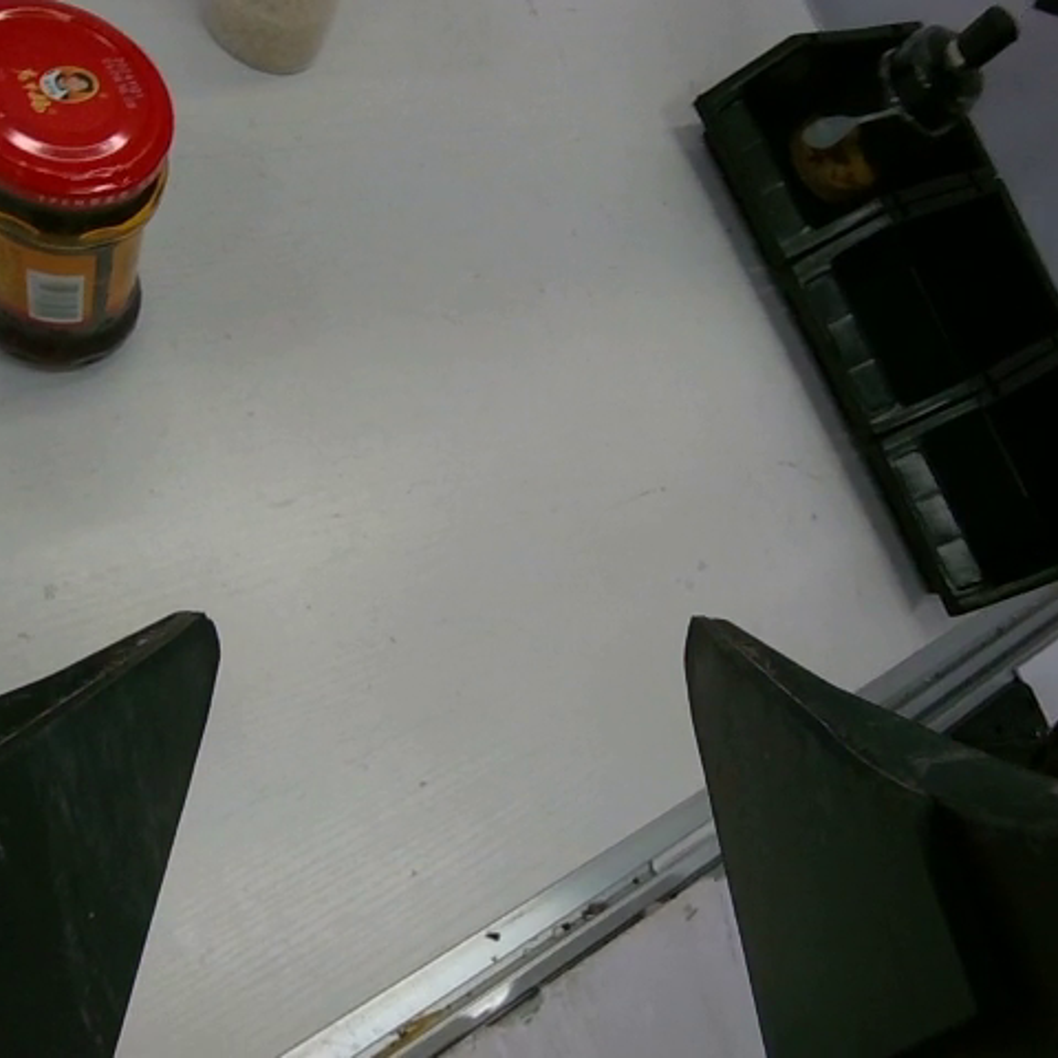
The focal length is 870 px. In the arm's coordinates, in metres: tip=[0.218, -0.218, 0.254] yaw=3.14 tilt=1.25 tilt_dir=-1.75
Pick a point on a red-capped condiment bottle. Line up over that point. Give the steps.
Red-capped condiment bottle: pixel (49, 188)
Where the gripper would land: (198, 744)
Gap right in the image ≈ -0.080 m
Gap up in the image ≈ 0.141 m
Image right, in the arm's axes = (cos(yaw), sin(yaw)) = (cos(3.14), sin(3.14)) = (-1.000, 0.002)
Image up, in the arm's axes = (-sin(yaw), cos(yaw)) = (-0.002, -1.000)
Move = gap right · image right + gap up · image up = -0.080 · (-1.000, 0.002) + 0.141 · (-0.002, -1.000) = (0.080, -0.141) m
New position = tip + move = (0.218, -0.218) + (0.080, -0.141) = (0.298, -0.359) m
Length of the move = √(0.080² + (-0.141)²) = 0.162 m
Lined up already (within 0.02 m)? 0.162 ≥ 0.02, so no
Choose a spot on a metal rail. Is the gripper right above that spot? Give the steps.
Metal rail: pixel (671, 849)
Where the gripper would land: (198, 744)
Gap right in the image ≈ 0.234 m
Gap up in the image ≈ -0.042 m
Image right, in the arm's axes = (cos(yaw), sin(yaw)) = (cos(3.14), sin(3.14)) = (-1.000, 0.002)
Image up, in the arm's axes = (-sin(yaw), cos(yaw)) = (-0.002, -1.000)
Move = gap right · image right + gap up · image up = 0.234 · (-1.000, 0.002) + (-0.042) · (-0.002, -1.000) = (-0.234, 0.042) m
New position = tip + move = (0.218, -0.218) + (-0.234, 0.042) = (-0.016, -0.176) m
Length of the move = √((-0.234)² + 0.042²) = 0.238 m
Lined up (within 0.02 m)? 0.238 ≥ 0.02, so no
